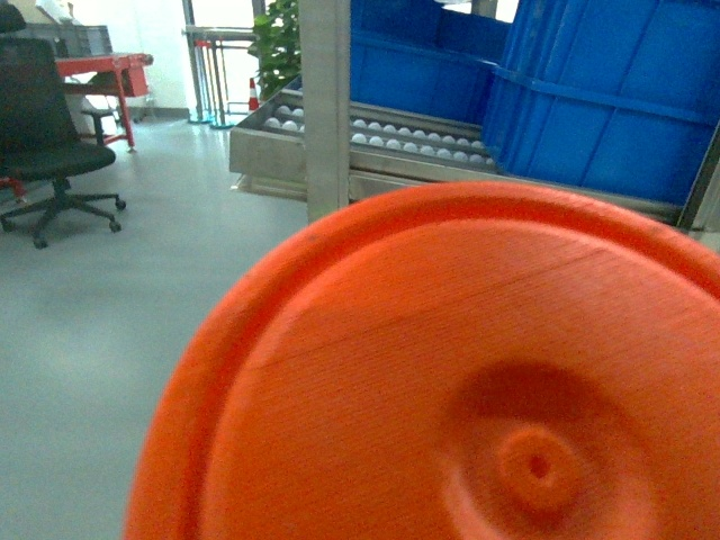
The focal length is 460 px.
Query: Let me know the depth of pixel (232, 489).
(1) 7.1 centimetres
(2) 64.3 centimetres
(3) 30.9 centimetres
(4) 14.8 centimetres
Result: 1
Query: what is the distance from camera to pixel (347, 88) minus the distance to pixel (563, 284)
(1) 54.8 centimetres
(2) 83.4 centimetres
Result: 1
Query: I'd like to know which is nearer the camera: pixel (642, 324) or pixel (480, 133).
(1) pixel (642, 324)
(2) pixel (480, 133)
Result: 1
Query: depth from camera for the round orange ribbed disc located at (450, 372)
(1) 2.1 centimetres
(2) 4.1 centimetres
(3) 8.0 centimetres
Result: 3
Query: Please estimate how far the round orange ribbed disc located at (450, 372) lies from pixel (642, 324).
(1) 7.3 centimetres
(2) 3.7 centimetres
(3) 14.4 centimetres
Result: 2
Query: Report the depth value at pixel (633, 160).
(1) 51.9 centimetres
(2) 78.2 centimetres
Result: 2
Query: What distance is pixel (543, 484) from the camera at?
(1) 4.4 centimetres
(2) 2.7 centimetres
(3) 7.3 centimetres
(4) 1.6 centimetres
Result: 3
